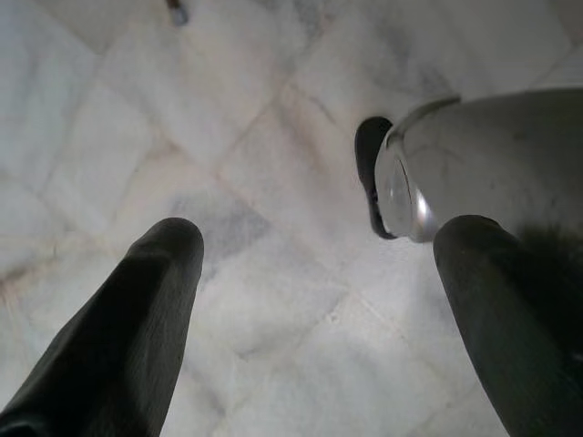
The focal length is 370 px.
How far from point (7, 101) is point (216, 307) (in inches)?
19.90

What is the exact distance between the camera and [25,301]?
2.329 ft

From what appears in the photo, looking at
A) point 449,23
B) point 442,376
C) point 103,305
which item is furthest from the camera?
point 442,376

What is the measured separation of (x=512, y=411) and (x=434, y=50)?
0.56 metres

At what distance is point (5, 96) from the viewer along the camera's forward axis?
24.76 inches

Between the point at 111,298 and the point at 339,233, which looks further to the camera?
the point at 339,233

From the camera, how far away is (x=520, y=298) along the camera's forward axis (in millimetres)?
65

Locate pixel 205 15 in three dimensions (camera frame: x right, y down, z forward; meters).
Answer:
(-0.138, -0.308, 0.559)

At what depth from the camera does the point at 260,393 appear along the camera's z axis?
2.226 ft

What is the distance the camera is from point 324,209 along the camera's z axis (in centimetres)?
59.9

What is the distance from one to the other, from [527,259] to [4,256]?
867 mm

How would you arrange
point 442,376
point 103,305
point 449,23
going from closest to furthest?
point 103,305 → point 449,23 → point 442,376

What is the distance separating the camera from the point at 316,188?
0.59 m

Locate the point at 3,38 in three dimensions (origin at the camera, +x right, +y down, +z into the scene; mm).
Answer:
(-484, -297, 607)

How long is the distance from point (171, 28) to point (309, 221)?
0.37 metres

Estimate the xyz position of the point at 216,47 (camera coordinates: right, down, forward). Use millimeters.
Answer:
(-122, -263, 567)

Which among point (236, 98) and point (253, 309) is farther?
point (253, 309)

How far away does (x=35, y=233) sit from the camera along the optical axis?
26.65 inches

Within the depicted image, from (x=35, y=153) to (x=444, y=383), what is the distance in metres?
0.81

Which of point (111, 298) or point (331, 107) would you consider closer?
point (111, 298)

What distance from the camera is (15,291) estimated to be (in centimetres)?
70.9

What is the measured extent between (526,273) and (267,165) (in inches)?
21.46

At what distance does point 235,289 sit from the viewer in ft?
2.12
